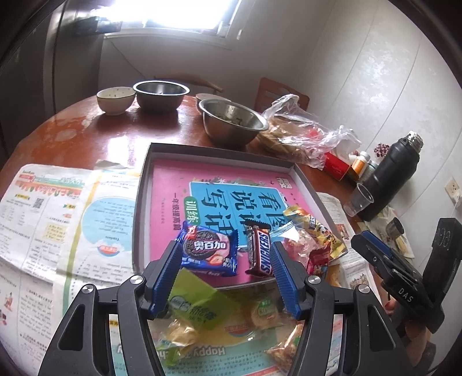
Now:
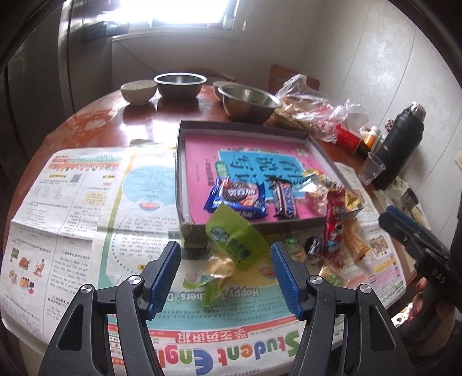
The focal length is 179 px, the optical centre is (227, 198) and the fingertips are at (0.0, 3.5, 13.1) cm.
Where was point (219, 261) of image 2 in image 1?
[181, 330]
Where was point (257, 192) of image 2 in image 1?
[228, 246]
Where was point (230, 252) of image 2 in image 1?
[193, 317]
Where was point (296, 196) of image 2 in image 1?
[275, 240]
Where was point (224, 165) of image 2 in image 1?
[194, 202]
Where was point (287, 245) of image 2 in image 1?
[258, 308]
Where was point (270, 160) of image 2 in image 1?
[249, 195]
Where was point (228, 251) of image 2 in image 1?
[190, 317]
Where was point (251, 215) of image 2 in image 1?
[218, 275]
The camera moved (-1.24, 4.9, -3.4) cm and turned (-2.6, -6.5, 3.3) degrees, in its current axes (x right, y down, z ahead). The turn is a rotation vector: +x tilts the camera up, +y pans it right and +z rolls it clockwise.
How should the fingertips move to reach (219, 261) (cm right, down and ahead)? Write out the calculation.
In image 1: (181, 330)
Lens distortion: too large to triangulate
Depth ≈ 16.1 cm
Right of the camera ≈ -0.7 cm
Down from the camera ≈ 6.0 cm
Offset = (right, down, depth) − fingertips = (-0.7, 6.0, 16.1) − (0.0, 3.5, 13.1) = (-0.7, 2.5, 3.0) cm
Between the fingers? no
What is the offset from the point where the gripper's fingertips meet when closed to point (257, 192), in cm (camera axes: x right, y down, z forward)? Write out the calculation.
In image 1: (228, 246)
Lens distortion: small
With the camera's turn undone = (228, 246) rotated by (2.6, 6.5, -3.3) degrees = (251, 237)
Shift in y = 237 − 192 = 45 px
Pixels from centre = 237 − 198 = 39 px
Depth = (focal length × move down − pixels from centre × move ahead) ÷ shift = (179 × 4.9 − 39 × (-3.4)) ÷ 45 = (877.1 − (-132.6)) ÷ 45 = 1009.7 ÷ 45 = 22.4 cm
Right of the camera = (x − centre x) × depth ÷ focal length = (257 − 227) × 22.4 ÷ 179 = 3.8 cm
Down from the camera = (y − centre y) × depth ÷ focal length = (192 − 198) × 22.4 ÷ 179 = -0.8 cm
Offset = (right, down, depth) − fingertips = (3.8, -0.8, 22.4) − (0.0, 3.5, 13.1) = (3.8, -4.3, 9.3) cm
Between the fingers? no
